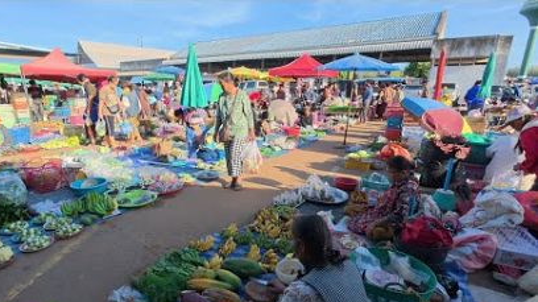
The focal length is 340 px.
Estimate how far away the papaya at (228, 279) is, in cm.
312.9
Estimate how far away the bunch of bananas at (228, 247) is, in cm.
376.8
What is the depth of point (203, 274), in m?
3.139
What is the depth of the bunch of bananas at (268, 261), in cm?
351.4
